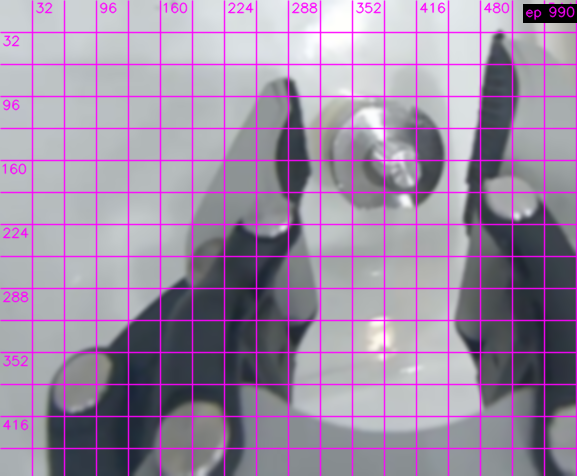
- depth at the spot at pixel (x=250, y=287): 8.6cm
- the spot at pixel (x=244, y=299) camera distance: 8.4cm
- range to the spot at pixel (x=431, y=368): 18.2cm
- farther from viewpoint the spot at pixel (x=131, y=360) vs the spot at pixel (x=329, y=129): The spot at pixel (x=329, y=129)
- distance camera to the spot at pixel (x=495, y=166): 9.8cm
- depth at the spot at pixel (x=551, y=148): 9.3cm
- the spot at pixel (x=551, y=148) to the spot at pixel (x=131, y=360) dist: 7.7cm
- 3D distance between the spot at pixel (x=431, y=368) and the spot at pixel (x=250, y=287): 11.4cm
